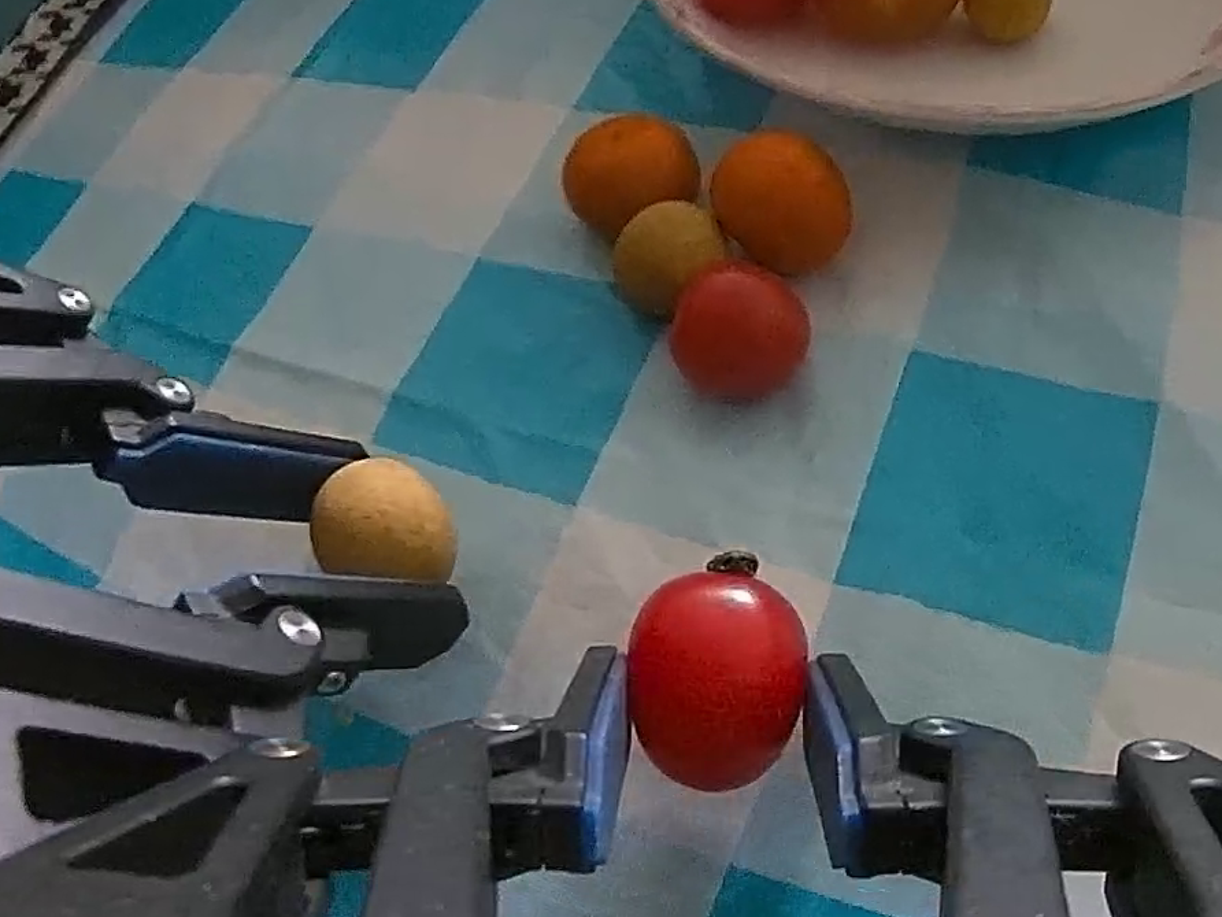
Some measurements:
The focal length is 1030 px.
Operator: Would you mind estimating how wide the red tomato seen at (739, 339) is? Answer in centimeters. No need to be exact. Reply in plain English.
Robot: Around 3 centimeters across.
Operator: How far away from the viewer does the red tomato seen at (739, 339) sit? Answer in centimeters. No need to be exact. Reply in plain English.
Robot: It's 21 centimeters away.
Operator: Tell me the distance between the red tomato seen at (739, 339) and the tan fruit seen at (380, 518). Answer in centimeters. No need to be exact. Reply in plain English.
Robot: 8 centimeters
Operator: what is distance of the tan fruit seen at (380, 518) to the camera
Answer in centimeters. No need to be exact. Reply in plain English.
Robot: 18 centimeters.
